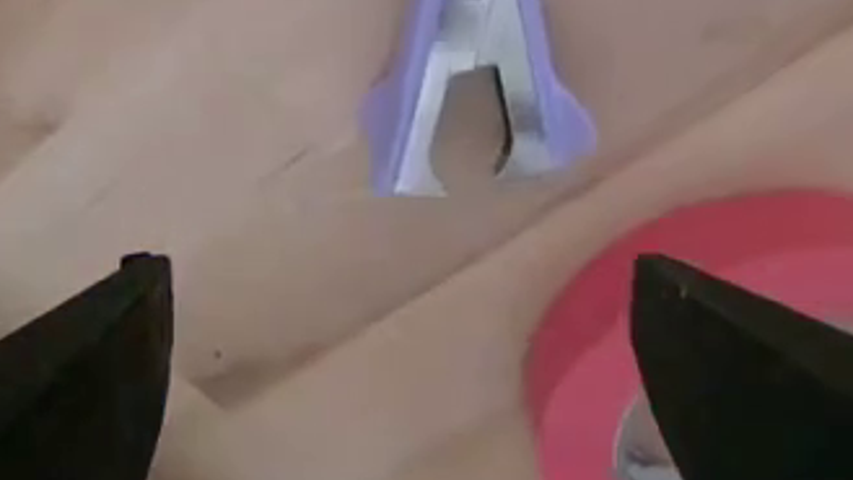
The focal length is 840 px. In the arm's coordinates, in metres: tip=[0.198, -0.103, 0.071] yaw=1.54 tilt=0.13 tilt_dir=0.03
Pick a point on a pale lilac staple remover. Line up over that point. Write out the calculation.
Pale lilac staple remover: pixel (473, 29)
Going straight down, the gripper lands at: (376, 55)
Error right in the image ≈ 0.021 m
Error up in the image ≈ 0.010 m
Image right, in the arm's axes = (cos(yaw), sin(yaw)) = (cos(1.54), sin(1.54)) = (0.031, 1.000)
Image up, in the arm's axes = (-sin(yaw), cos(yaw)) = (-1.000, 0.031)
Move = error right * image right + error up * image up = 0.021 * (0.031, 1.000) + 0.010 * (-1.000, 0.031) = (-0.009, 0.021) m
Target = tip + move = (0.198, -0.103) + (-0.009, 0.021) = (0.189, -0.082) m
Distance to move = sqrt((-0.009)^2 + 0.021^2) = 0.023 m
Lined up already (within 0.02 m)? 0.023 >= 0.02, so no
